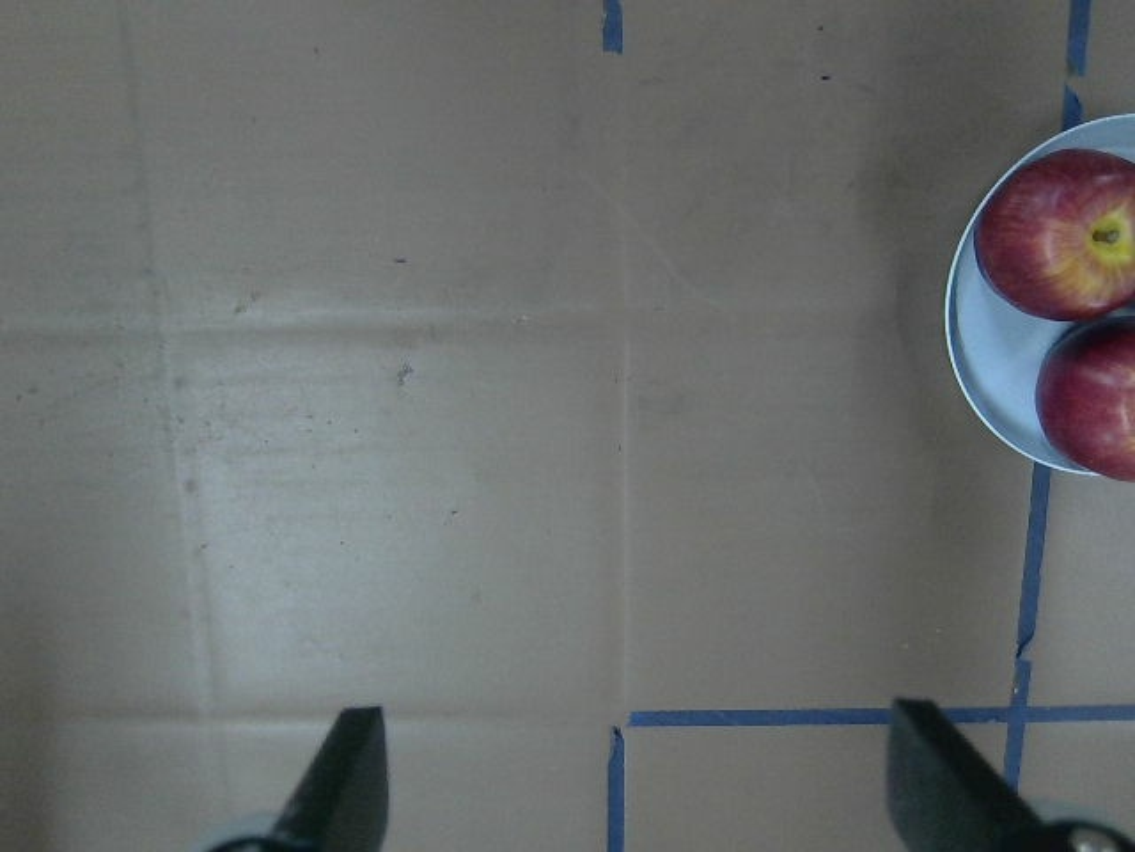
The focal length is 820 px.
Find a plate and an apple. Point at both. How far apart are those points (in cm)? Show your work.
Plate: pixel (999, 345), depth ≈ 43.7 cm
Apple: pixel (1054, 240), depth ≈ 36.7 cm
Offset in the image plane ≈ 4.1 cm
Depth offset = 43.7 − 36.7 = 7.0 cm
Straight-line distance = √(offset in the image plane² + depth offset²) = √(4.1² + 7.0²) = 8.1 cm
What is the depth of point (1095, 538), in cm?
46.5
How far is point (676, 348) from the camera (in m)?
0.447
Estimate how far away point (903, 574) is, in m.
0.470
